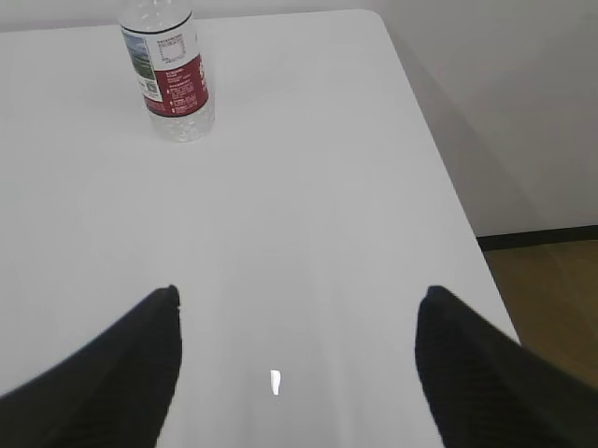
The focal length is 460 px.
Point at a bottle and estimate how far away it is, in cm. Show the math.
Position in the image: (156, 27)
Edge pixels: (137, 75), (201, 60)
Apparent size = sqrt((201 - 137)^2 + (75 - 60)^2) = 66 px
Physical size ≈ 5.7 cm
Depth = focal length * physical size / apparent size = 460 * 5.7 / 66 = 39.7 cm
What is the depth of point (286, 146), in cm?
47.1
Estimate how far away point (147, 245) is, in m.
0.39
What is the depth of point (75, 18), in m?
0.61
